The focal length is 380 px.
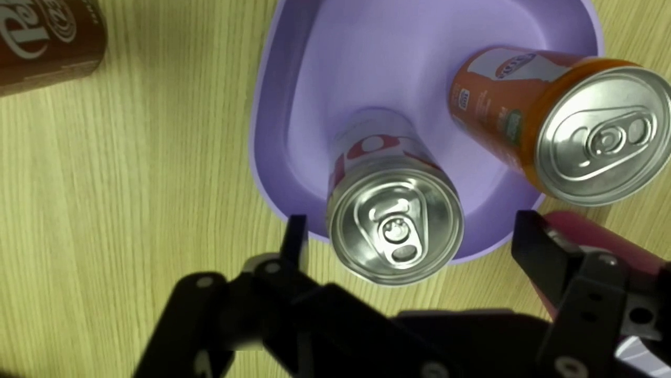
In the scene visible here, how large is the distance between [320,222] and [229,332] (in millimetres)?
158

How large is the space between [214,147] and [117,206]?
3.29 inches

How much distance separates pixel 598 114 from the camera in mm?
140

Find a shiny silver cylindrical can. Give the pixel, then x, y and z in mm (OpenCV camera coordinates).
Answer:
(394, 205), at (21, 8, 145)

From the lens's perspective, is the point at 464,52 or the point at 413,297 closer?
the point at 464,52

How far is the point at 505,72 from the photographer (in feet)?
0.583

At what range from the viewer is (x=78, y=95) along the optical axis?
23.7 cm

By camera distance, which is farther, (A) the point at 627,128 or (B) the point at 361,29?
(B) the point at 361,29

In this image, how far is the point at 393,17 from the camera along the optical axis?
8.75 inches

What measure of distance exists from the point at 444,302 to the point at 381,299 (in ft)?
0.167

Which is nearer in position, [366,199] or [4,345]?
[366,199]

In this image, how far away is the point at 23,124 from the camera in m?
0.243

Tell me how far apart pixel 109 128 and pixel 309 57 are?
0.136 meters

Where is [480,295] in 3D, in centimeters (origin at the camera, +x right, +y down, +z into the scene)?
(11.3, 8.8, 30.5)

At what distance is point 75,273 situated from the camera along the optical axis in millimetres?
287

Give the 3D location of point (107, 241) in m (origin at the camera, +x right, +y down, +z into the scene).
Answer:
(-0.168, 0.041, 0.277)

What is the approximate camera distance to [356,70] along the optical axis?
0.233m

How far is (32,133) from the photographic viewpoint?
245 millimetres
